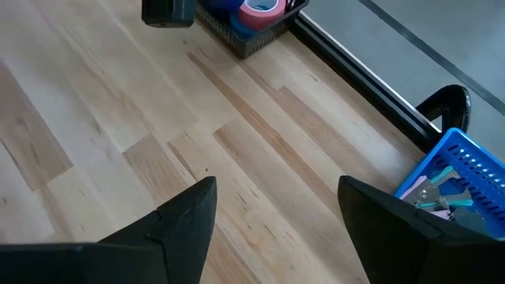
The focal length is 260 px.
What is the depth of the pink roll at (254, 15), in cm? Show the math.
True span ≈ 5.5 cm
Edges: (237, 15), (282, 15)
Apparent span = 282 − 237 = 45 px
Distance = focal length × true span ÷ apparent span = 260 × 5.5 ÷ 45 = 31.8 cm
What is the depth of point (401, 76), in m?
1.456
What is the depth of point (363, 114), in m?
0.325
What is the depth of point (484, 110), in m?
1.419
